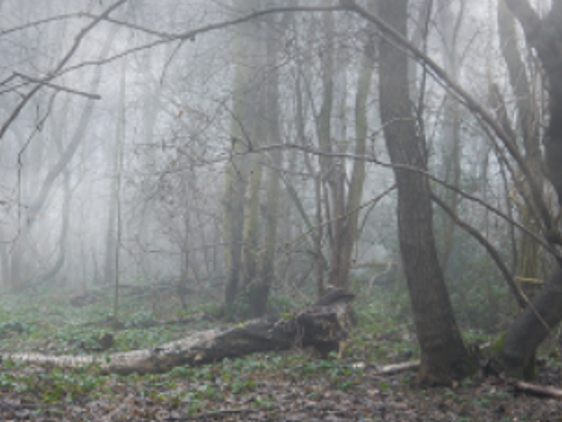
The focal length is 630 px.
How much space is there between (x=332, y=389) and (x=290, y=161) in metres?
4.04

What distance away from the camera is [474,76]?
6.82 metres

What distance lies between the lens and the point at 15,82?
3.76 meters

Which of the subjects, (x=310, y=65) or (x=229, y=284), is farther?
(x=229, y=284)

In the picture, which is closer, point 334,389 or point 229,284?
point 334,389

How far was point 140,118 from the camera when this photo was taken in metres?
16.2

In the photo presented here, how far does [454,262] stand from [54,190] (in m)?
15.0

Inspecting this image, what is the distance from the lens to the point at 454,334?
19.3 ft

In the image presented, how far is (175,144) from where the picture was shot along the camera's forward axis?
4.98m

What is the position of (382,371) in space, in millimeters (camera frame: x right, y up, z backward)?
(886, -1475, -6204)

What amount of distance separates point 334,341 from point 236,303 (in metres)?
3.39

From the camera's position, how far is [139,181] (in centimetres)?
1211

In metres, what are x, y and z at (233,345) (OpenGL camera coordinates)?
(-0.56, -1.48, -7.06)

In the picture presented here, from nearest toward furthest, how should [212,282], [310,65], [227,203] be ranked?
[310,65] → [227,203] → [212,282]

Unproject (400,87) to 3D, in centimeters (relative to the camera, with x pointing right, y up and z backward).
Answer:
(102, 110, -591)

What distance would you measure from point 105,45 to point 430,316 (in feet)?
11.8

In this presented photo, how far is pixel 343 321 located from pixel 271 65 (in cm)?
291

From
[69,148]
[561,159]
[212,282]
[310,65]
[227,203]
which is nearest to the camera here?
[561,159]

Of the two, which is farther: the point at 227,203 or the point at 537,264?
the point at 227,203

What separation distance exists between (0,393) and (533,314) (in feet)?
14.2

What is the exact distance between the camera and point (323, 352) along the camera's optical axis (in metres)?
7.04

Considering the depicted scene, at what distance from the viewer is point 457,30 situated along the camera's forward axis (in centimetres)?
849

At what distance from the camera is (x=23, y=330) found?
875 cm
